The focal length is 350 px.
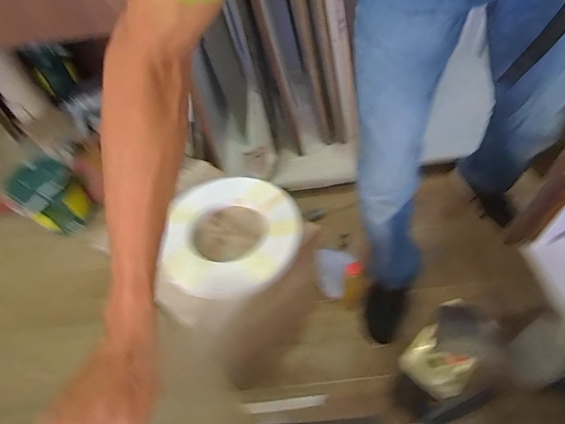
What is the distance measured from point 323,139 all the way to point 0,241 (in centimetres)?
114.6

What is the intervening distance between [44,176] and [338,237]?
0.919m

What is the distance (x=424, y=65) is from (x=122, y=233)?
441 millimetres

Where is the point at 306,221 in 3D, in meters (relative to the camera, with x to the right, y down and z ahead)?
(0.049, 0.018, 0.713)

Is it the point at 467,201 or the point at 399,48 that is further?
the point at 467,201

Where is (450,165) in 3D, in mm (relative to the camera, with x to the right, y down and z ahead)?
(536, -147, 1132)

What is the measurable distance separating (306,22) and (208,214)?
0.555 m

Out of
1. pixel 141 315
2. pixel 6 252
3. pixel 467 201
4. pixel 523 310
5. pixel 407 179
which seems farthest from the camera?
pixel 6 252

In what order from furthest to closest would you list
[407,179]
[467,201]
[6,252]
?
[6,252], [467,201], [407,179]

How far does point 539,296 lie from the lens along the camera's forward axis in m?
0.847

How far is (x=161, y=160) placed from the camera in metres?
0.308

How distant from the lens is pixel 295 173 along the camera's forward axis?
116.5 centimetres

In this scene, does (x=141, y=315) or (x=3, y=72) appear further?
(x=3, y=72)

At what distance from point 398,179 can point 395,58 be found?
19.1cm

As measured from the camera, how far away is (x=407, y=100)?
20.06 inches

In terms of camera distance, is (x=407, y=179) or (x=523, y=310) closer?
(x=407, y=179)

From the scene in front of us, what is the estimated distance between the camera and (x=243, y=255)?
69.7 cm

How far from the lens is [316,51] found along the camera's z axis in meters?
0.960

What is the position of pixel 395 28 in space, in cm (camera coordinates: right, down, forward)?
(14.7, -23.9, 46.4)

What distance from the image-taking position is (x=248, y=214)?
29.86 inches

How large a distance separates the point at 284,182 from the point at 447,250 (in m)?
0.529

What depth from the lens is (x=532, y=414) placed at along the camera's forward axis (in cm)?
74.8

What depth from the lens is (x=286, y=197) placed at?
755mm
